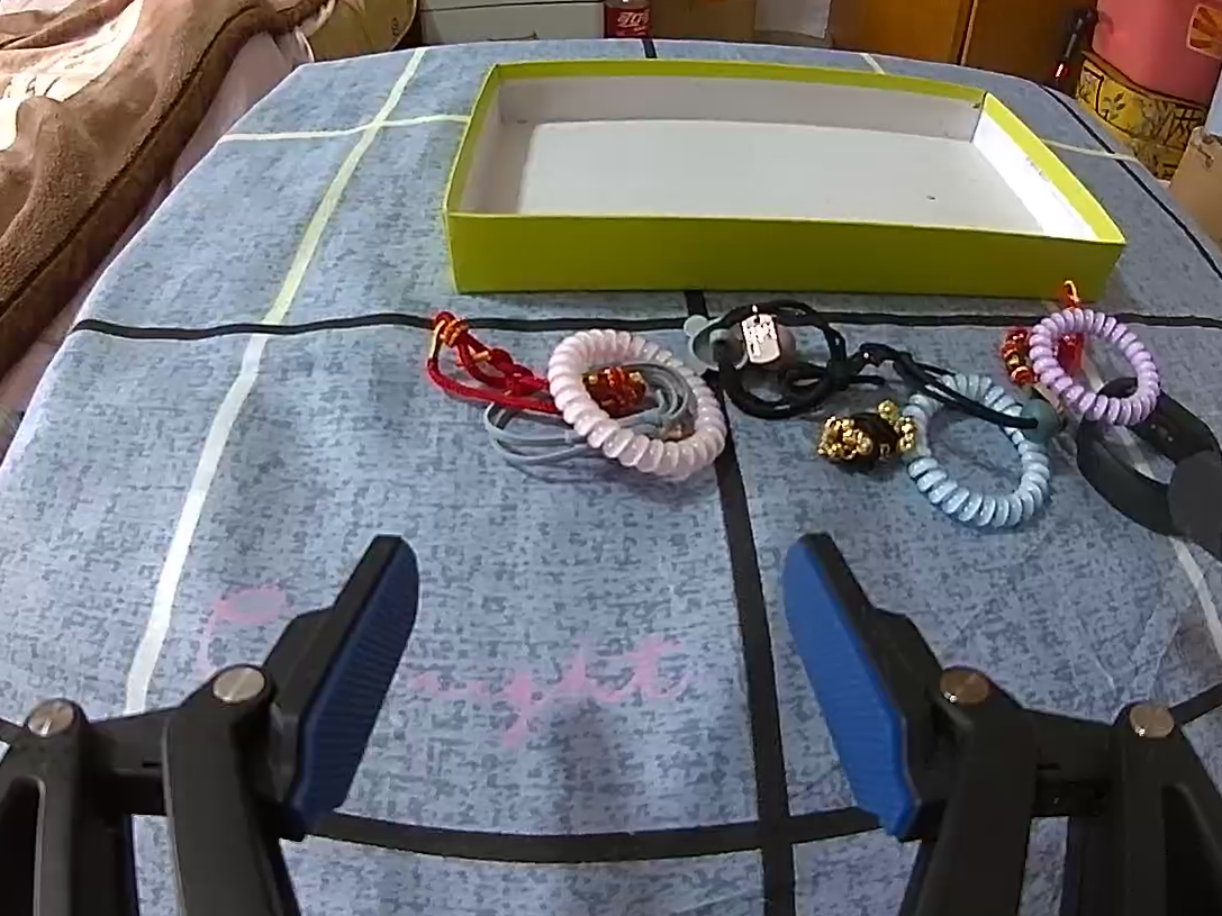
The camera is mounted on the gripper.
(1) In the camera image, is the pink coil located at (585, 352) up or down from the shallow green-rimmed box located at (597, 174)?
Solution: down
(2) With respect to the blue cloth located at (186, 489), is the shallow green-rimmed box located at (597, 174) on the right or the left as seen in the photo?
Solution: right
(3) Which horizontal direction in the frame leads the pink coil to the blue cloth located at (186, 489)?
Solution: left
(4) Is the pink coil over 3.6 cm wide? True or false?
Solution: true
